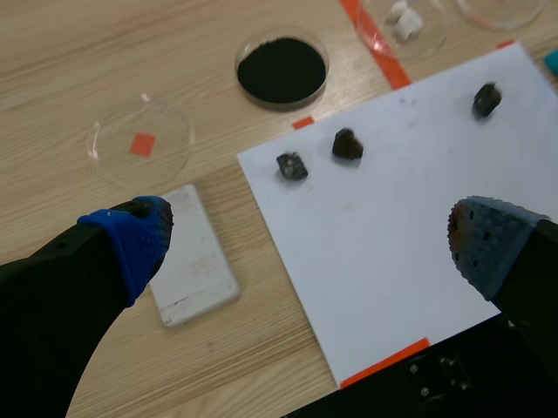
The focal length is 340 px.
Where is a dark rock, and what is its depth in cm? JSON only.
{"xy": [347, 147], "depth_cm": 29.1}
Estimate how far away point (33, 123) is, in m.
0.320
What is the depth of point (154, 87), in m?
0.328
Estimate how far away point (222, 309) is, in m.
0.271
